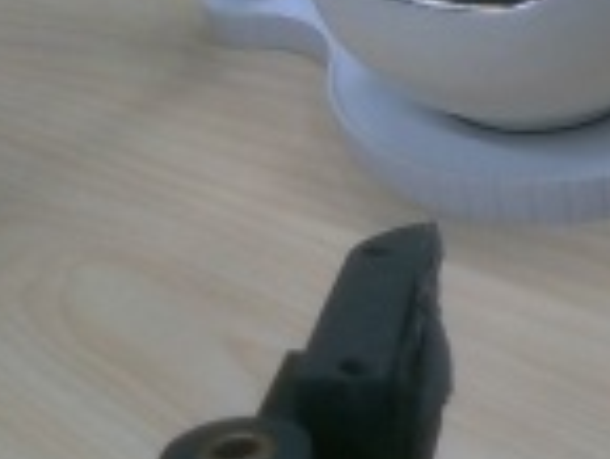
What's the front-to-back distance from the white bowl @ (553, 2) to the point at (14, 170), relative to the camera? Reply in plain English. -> The point at (14, 170) is farther by 15.0 centimetres.
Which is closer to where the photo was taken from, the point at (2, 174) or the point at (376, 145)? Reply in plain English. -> the point at (376, 145)
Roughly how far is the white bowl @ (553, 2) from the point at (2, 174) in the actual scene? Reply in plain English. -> Around 22.6 centimetres.
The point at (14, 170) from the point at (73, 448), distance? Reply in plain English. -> approx 14.6 centimetres
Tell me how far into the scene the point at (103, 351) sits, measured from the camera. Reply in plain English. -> It's roughly 26.9 centimetres from the lens.
